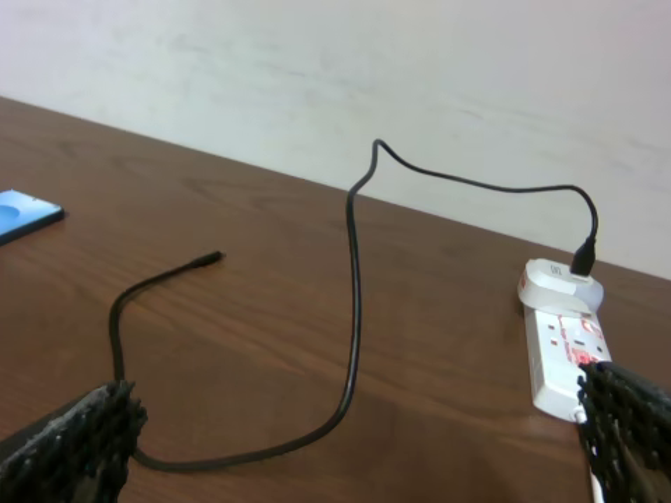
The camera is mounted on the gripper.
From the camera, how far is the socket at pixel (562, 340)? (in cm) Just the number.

37.7

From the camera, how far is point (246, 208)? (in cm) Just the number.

54.3

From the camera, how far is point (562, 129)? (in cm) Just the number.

53.6

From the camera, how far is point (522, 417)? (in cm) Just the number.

33.1

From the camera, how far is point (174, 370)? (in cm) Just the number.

31.7

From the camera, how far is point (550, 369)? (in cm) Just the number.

34.5

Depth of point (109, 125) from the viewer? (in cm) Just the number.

70.4

